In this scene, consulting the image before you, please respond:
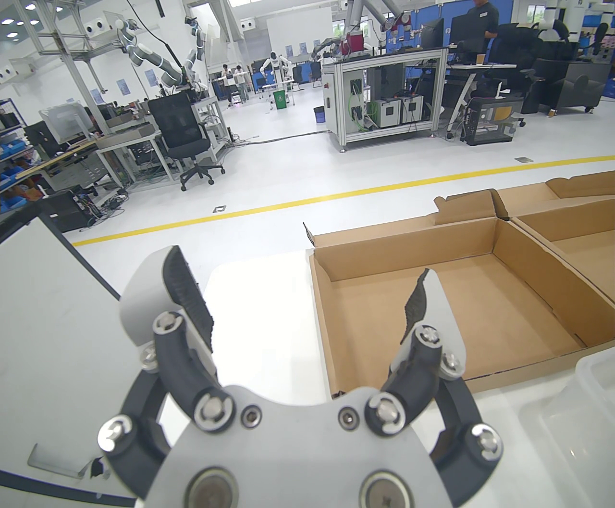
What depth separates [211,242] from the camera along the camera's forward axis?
189.3cm

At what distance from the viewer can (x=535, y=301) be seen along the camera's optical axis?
30.2 cm

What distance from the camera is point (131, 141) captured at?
9.305 feet

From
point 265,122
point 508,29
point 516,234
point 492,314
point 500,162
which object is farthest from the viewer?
point 265,122

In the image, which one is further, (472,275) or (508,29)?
(508,29)

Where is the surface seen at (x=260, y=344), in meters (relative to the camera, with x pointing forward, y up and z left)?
(0.343, -0.131, 0.059)

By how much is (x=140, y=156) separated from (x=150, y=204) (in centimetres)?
154.0

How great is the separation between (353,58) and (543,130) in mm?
2450

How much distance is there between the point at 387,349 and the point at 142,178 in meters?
4.483

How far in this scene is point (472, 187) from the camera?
72.52 inches

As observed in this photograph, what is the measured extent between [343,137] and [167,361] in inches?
123.93

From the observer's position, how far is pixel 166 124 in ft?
8.740

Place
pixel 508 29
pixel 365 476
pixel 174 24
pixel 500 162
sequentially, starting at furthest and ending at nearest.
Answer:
1. pixel 174 24
2. pixel 508 29
3. pixel 500 162
4. pixel 365 476

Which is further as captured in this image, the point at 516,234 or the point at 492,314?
the point at 516,234

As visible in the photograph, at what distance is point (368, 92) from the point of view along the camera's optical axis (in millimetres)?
2834

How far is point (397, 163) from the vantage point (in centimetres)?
239.9

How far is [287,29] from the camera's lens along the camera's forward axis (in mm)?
5086

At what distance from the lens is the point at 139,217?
256.0 cm

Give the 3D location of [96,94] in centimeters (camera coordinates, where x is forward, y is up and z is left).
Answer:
(363.1, 280.5, 349.9)

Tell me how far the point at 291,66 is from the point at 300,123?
2696 mm

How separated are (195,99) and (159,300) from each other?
163.00 inches

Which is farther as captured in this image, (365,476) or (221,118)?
(221,118)

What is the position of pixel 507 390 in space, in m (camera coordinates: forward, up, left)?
(0.234, -0.147, -0.228)
